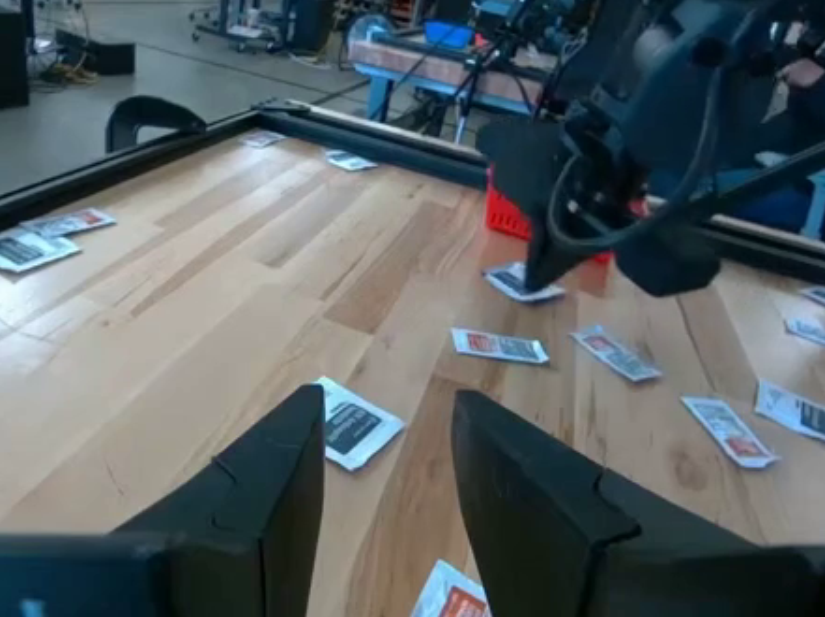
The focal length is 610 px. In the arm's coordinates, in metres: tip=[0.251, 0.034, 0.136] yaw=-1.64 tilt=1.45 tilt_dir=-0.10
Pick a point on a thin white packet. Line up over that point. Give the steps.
Thin white packet: pixel (711, 412)
Going straight down, the gripper lands: below the image
Gap right in the image: about 0.259 m
Gap up in the image: about 0.234 m
Image right, in the arm's axes = (cos(yaw), sin(yaw)) = (cos(-1.64), sin(-1.64)) = (-0.069, -0.998)
Image up, in the arm's axes = (-sin(yaw), cos(yaw)) = (0.998, -0.069)
Move = gap right * image right + gap up * image up = 0.259 * (-0.069, -0.998) + 0.234 * (0.998, -0.069) = (0.216, -0.275) m
New position = tip + move = (0.251, 0.034) + (0.216, -0.275) = (0.467, -0.241) m
Distance to move = sqrt(0.216^2 + (-0.275)^2) = 0.350 m
Lined up before moving (within 0.02 m)? 0.350 >= 0.02, so no
